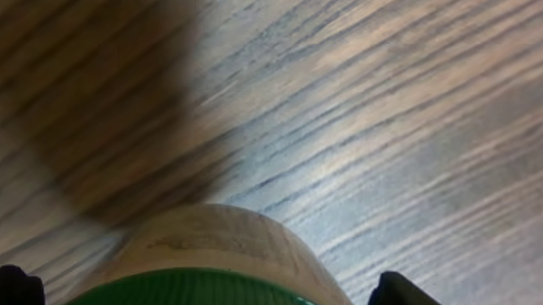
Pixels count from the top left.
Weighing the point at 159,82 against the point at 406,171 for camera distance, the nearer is the point at 159,82.
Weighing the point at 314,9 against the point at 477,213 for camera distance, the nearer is the point at 314,9.
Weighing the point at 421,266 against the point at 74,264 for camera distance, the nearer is the point at 74,264.
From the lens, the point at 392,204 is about 18.2 cm away.
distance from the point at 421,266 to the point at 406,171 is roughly 4.4 cm
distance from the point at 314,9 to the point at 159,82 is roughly 4.9 cm
